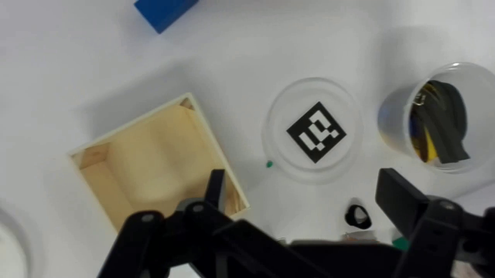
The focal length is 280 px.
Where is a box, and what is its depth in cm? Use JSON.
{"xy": [145, 166], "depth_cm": 33.4}
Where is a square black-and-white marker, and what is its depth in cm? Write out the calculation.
Position in the image: (317, 132)
Edge pixels: (302, 115), (331, 148)
Size in pixels = sqrt((331 - 302)**2 + (148 - 115)**2) = 44 px
True size ~ 5.7 cm
Distance from the camera = focal length * true size / size in pixels = 280 * 5.7 / 44 = 36.3 cm
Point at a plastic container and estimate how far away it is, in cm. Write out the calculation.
Position in the image: (471, 78)
Edge pixels: (436, 70), (436, 168)
Size in pixels = 168 - 70 = 98 px
True size ~ 10.2 cm
Distance from the camera = focal length * true size / size in pixels = 280 * 10.2 / 98 = 29.1 cm
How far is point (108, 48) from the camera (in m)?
0.32
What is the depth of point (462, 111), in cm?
28.3
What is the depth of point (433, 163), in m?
0.30
